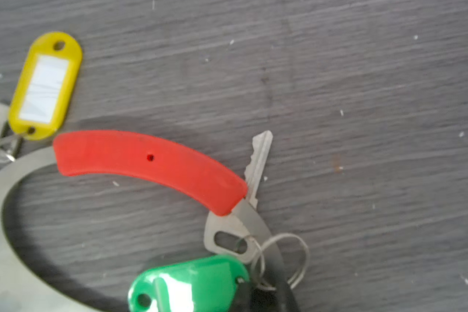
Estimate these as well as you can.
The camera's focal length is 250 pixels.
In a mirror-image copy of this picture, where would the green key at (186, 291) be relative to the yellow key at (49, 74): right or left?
Left.
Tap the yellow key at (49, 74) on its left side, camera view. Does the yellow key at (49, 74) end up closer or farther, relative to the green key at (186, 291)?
Closer.
